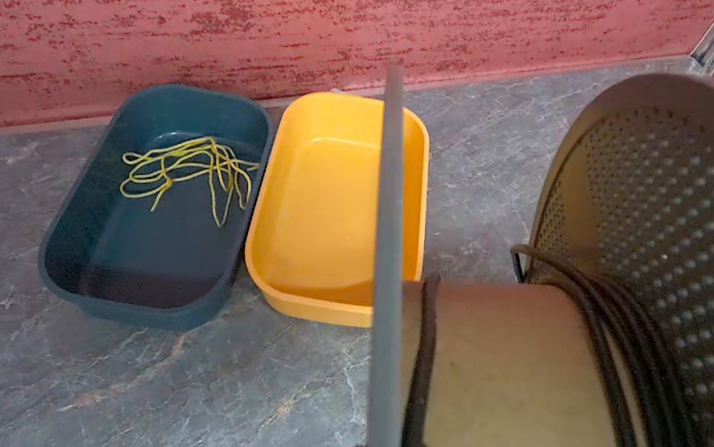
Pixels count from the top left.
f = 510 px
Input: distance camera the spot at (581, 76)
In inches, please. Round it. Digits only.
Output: 29
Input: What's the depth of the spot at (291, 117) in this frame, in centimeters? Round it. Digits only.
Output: 57
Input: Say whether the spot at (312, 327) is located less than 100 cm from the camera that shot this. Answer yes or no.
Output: Yes.
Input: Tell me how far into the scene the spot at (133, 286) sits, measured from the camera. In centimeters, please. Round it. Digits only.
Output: 51
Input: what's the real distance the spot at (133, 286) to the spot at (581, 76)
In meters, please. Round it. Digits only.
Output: 0.65
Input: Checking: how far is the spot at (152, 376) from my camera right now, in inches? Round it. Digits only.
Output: 19
